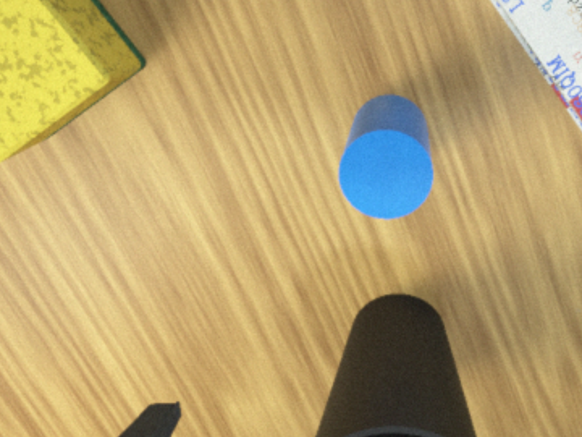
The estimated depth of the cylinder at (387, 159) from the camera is 0.227 metres.
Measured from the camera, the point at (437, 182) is 0.292 metres away.
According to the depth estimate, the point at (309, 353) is 0.350 metres from the camera.
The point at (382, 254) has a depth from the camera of 0.315 metres.
